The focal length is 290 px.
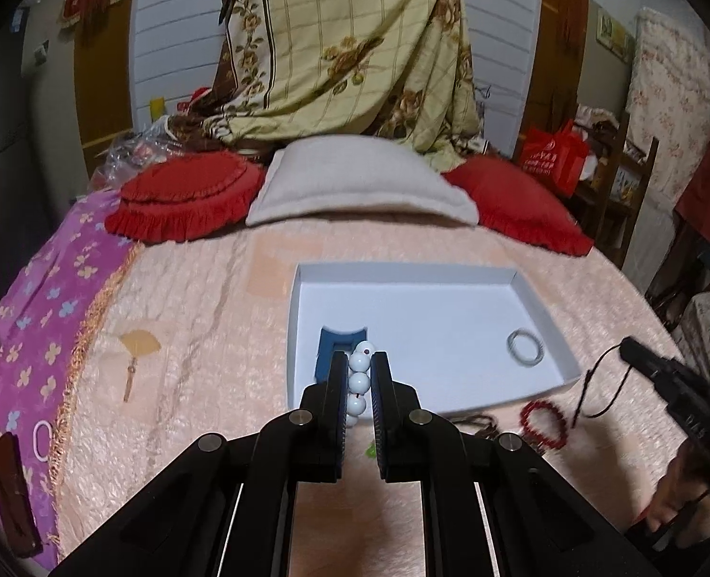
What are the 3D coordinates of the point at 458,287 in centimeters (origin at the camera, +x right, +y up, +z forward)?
(15.2, 0.1, 41.2)

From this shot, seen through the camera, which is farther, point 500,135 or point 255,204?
point 500,135

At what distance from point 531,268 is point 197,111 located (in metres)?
1.123

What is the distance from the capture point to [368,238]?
0.491m

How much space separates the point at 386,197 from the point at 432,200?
0.086 meters

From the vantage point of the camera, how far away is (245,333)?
0.316 m

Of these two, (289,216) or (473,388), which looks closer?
(473,388)

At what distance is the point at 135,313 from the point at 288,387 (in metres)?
0.256

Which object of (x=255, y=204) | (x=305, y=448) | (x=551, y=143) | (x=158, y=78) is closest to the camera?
(x=305, y=448)

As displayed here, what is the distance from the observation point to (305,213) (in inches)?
19.86

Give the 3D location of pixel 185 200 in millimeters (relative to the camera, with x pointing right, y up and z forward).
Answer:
(-295, 154, 435)

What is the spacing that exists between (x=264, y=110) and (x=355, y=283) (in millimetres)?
789

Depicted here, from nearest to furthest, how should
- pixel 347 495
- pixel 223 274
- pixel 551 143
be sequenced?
pixel 347 495 < pixel 223 274 < pixel 551 143

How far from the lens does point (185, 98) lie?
0.848m

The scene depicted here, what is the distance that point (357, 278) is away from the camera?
1.303 feet

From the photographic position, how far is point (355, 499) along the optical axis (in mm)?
197

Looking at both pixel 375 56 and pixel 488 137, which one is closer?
pixel 375 56

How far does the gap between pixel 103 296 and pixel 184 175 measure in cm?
27.5

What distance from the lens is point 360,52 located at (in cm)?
75.8

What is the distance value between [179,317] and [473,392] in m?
0.362

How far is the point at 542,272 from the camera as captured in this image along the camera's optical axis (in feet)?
1.550

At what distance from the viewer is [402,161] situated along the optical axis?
528 millimetres

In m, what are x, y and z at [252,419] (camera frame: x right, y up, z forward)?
(-0.096, -0.122, 0.243)
